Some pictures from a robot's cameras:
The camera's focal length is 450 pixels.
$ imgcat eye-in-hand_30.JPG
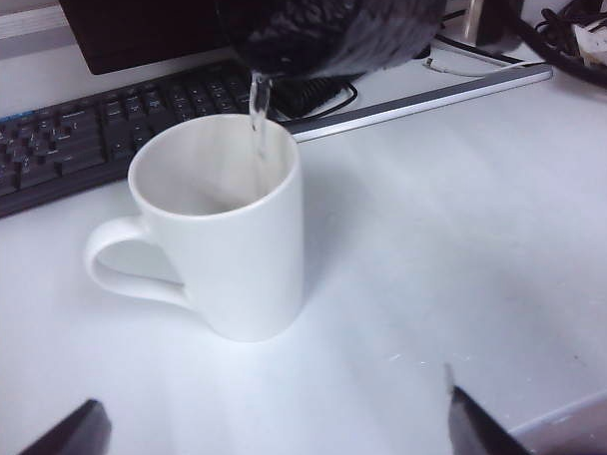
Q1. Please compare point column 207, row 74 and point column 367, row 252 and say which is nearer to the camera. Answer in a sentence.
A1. In the comparison between point column 207, row 74 and point column 367, row 252, the closer to the camera is point column 367, row 252.

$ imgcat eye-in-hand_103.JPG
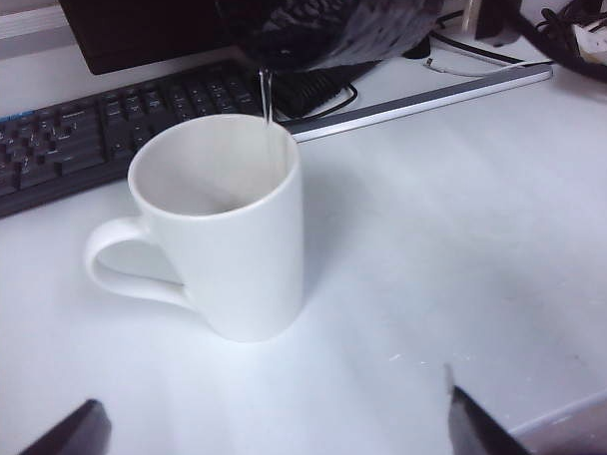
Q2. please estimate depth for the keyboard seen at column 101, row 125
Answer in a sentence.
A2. Looking through the camera, the keyboard seen at column 101, row 125 is about 43.9 centimetres away.

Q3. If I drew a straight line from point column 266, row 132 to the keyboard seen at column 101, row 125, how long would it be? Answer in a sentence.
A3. Measured point to point, point column 266, row 132 and the keyboard seen at column 101, row 125 are 25.9 centimetres apart.

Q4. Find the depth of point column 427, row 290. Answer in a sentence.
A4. Point column 427, row 290 lies at roughly 31.1 centimetres from the camera.

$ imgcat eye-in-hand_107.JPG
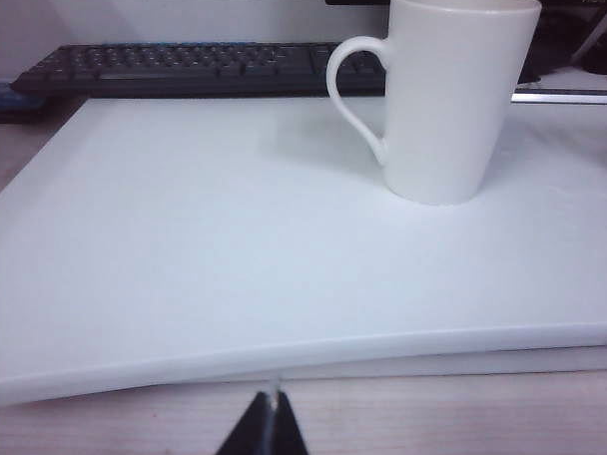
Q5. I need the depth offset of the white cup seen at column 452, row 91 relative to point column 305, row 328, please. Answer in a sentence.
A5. Subtracting the depth of point column 305, row 328 from that of the white cup seen at column 452, row 91 gives 3.6 centimetres.

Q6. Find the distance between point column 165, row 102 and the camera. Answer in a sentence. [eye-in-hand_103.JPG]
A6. Point column 165, row 102 appears at a camera distance of 45.5 centimetres.

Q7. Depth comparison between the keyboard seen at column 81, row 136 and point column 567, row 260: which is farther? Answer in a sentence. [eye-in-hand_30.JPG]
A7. Of the pair the keyboard seen at column 81, row 136 and point column 567, row 260, the one farther out is the keyboard seen at column 81, row 136.

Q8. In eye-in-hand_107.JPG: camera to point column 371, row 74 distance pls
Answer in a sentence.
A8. Point column 371, row 74 appears at a camera distance of 45.5 centimetres.

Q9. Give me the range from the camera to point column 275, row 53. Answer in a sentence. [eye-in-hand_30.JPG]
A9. The camera sees point column 275, row 53 at a depth of 19.6 centimetres.

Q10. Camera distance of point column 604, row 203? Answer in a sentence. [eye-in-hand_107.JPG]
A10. Seen from the camera, point column 604, row 203 lies at a depth of 31.1 centimetres.

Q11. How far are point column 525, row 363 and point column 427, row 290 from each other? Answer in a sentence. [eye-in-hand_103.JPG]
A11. Between point column 525, row 363 and point column 427, row 290, the distance is 7.4 centimetres.

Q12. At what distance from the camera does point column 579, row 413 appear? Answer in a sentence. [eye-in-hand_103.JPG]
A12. The distance from the camera to point column 579, row 413 is 25.2 centimetres.

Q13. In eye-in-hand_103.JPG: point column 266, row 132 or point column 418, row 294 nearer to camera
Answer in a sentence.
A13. Of point column 266, row 132 and point column 418, row 294, the shallower in depth is point column 266, row 132.

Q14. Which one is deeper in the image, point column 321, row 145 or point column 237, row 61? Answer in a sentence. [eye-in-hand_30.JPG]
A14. Between point column 321, row 145 and point column 237, row 61, the one that lies farther from the camera is point column 237, row 61.

